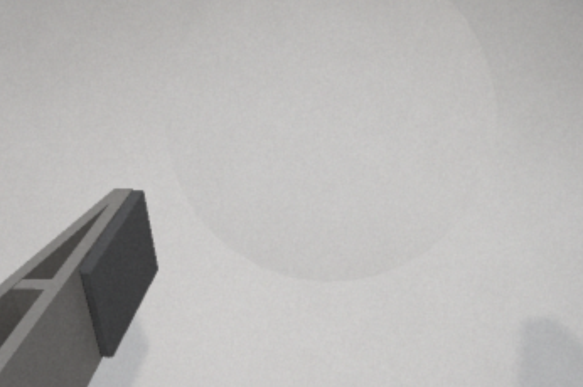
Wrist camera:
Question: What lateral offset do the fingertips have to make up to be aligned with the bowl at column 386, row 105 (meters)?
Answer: 0.006 left

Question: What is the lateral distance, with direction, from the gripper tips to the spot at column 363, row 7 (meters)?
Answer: 0.012 left

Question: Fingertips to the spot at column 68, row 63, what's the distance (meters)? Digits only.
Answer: 0.096

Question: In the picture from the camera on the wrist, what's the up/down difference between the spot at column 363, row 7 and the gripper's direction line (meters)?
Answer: 0.015 up

